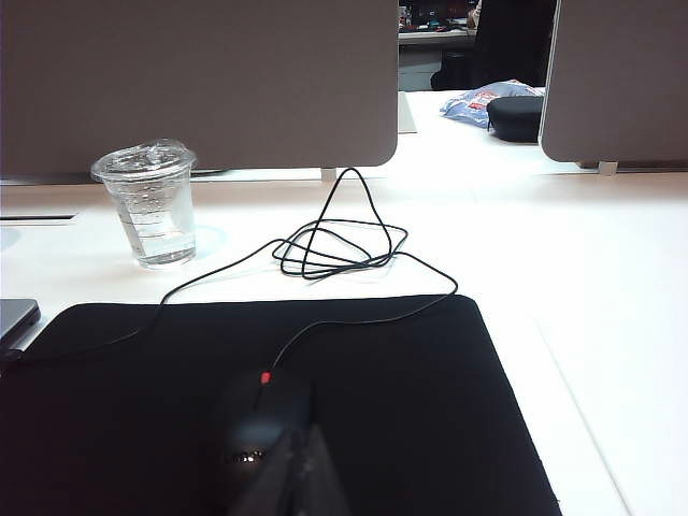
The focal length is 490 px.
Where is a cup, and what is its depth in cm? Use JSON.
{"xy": [146, 176], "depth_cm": 44.6}
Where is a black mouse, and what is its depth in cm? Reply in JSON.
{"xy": [261, 403], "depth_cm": 28.4}
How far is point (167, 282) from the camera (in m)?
0.479
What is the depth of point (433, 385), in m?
0.333
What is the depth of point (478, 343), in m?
0.372
